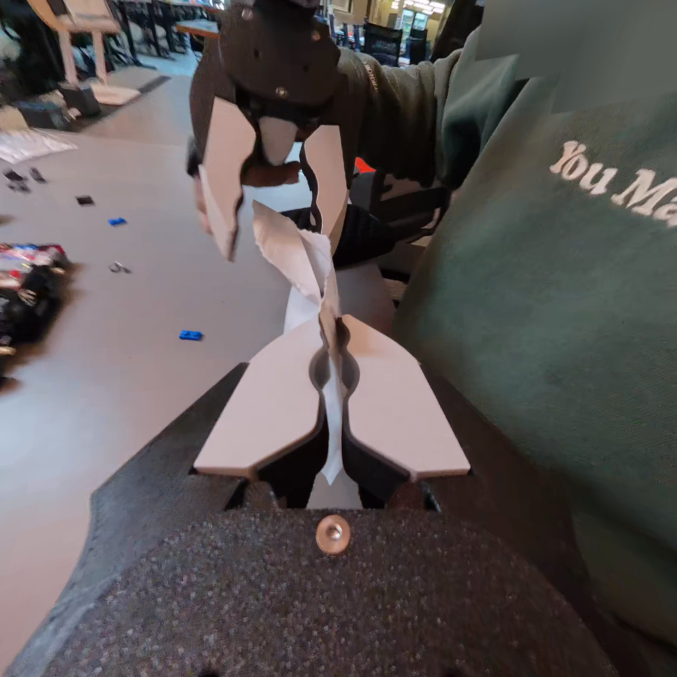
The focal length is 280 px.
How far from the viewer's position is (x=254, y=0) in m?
0.168

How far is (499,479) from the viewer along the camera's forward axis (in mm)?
62

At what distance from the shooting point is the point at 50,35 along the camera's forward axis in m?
2.617

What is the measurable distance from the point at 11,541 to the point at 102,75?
137.5 cm

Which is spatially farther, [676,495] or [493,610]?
[676,495]

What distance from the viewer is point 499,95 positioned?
243 mm

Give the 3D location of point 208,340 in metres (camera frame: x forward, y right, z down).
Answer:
(0.252, -0.115, 0.002)

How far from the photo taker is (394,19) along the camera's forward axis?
4.660 metres

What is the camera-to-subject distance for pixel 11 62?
267.5 cm

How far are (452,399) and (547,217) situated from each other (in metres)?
0.149

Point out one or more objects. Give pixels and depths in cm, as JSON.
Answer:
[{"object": "white paper bag", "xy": [304, 263], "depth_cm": 14.6}]

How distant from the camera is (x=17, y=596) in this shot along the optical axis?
0.440ft

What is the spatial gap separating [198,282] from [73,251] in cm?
13.8

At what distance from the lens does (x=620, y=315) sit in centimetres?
12.5

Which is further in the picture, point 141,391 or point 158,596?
point 141,391

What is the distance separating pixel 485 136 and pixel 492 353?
226 mm

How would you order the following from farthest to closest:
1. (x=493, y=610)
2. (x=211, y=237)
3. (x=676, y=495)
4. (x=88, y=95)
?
(x=88, y=95) > (x=211, y=237) > (x=676, y=495) > (x=493, y=610)

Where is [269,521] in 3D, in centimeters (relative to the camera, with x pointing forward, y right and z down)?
(5.0, -1.2, 3.2)
